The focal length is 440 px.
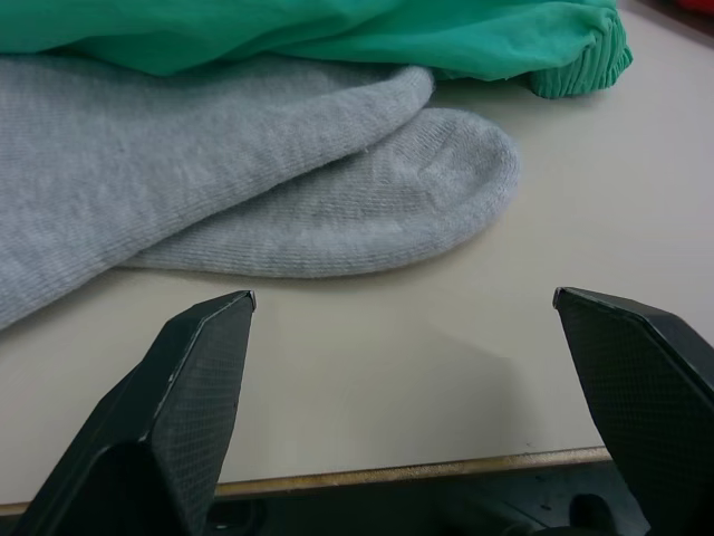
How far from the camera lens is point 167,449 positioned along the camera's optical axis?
0.191ft

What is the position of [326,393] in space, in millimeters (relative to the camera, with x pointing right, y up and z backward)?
(-7, -30, -105)

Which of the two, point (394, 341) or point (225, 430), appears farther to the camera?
point (394, 341)

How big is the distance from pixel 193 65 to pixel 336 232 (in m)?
0.071

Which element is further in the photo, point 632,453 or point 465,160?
point 465,160

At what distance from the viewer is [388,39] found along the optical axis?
14.4 centimetres

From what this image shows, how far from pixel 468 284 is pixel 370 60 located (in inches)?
3.24

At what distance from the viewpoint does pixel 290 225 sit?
124 millimetres

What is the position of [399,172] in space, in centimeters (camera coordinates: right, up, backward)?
(1.3, 2.8, -13.3)

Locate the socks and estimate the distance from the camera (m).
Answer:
(258, 189), 0.119 m

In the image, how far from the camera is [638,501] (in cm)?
7.2

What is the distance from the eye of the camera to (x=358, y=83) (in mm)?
151

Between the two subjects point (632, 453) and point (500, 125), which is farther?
point (500, 125)

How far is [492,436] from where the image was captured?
0.331 ft

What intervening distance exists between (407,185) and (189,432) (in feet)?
0.301

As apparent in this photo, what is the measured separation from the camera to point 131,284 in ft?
0.381

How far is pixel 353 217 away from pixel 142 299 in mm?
61

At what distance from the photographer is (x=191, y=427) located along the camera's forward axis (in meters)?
0.064
